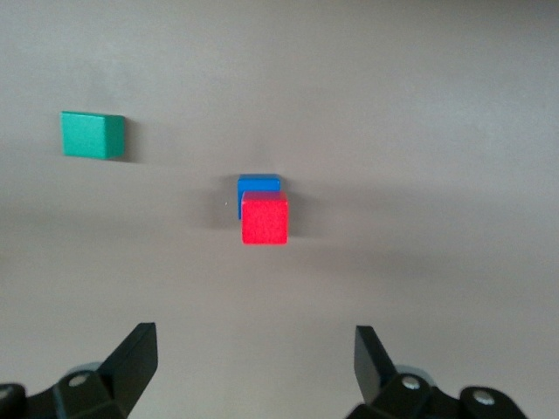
Camera frame vertical offset sign from the tool axis for the red block at [265, 209] - up
end effector to the red block at [265, 209] axial - 18.3 cm
